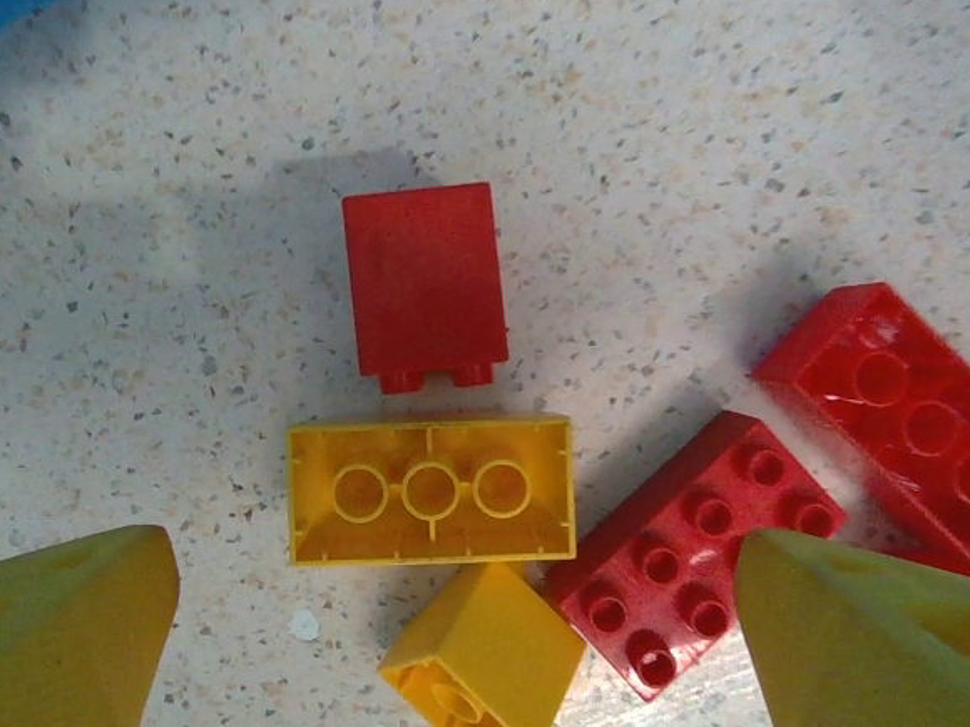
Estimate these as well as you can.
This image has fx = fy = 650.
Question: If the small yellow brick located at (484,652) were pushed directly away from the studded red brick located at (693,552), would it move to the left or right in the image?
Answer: left

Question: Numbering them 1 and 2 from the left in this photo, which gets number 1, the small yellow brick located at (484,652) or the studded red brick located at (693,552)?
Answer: the small yellow brick

